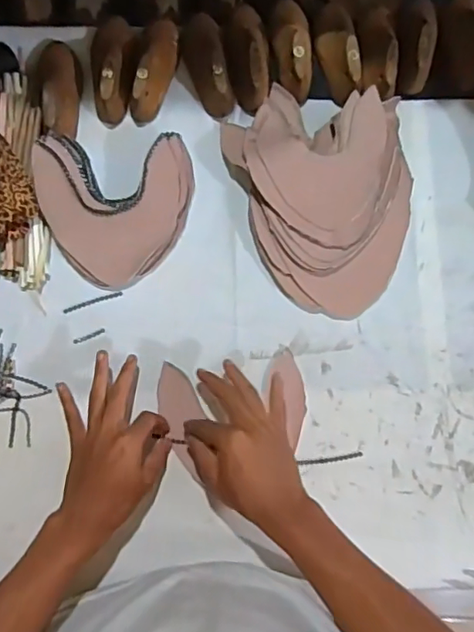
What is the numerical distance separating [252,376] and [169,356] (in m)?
0.098

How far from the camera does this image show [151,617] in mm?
431

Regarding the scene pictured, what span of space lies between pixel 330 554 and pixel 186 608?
0.131 metres

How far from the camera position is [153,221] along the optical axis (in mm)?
634

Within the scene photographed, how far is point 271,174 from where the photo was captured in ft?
2.049

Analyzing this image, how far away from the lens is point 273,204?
629 mm

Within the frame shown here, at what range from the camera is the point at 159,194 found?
63.1cm

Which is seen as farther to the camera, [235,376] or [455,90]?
[455,90]

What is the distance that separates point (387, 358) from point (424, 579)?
241 mm

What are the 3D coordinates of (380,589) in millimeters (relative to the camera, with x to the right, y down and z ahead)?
(115, 220, 462)

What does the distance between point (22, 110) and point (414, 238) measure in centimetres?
49.7

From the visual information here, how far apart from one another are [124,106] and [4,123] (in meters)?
0.144

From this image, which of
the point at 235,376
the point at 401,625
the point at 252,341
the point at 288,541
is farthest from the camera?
the point at 252,341

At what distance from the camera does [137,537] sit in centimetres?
60.0

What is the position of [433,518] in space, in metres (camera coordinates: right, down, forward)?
(0.216, 0.224, 0.638)

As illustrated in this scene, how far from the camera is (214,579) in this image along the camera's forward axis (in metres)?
0.493

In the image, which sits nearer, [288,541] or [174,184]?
[288,541]

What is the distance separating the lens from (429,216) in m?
0.689

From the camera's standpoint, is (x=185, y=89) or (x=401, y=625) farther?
(x=185, y=89)

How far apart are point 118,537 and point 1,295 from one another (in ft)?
0.990

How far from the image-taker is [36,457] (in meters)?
0.605

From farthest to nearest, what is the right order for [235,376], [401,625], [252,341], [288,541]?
[252,341]
[235,376]
[288,541]
[401,625]

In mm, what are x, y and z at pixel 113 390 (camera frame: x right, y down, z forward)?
(-130, 77, 573)
